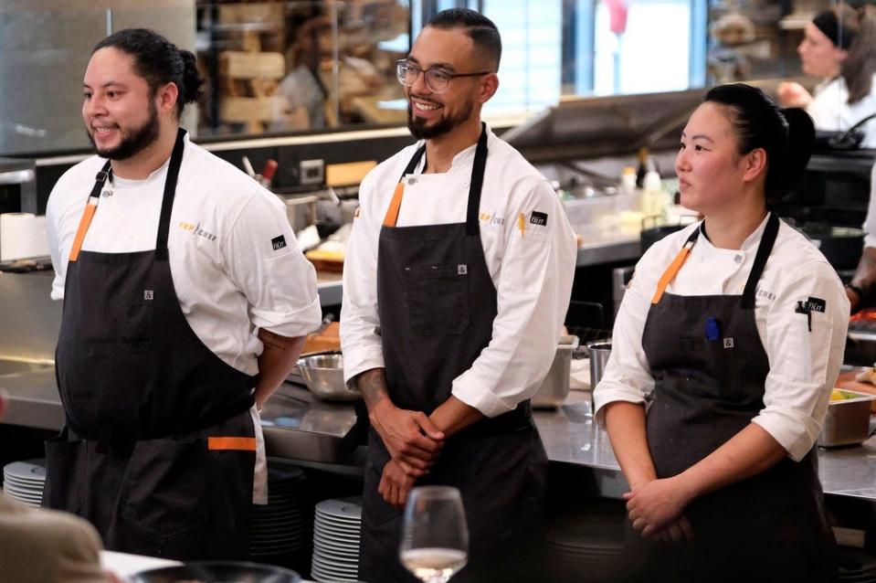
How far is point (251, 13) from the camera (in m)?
8.602
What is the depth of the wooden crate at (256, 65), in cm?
863.4
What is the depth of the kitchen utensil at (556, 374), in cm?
579.3
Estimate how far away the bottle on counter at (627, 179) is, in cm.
1111.8
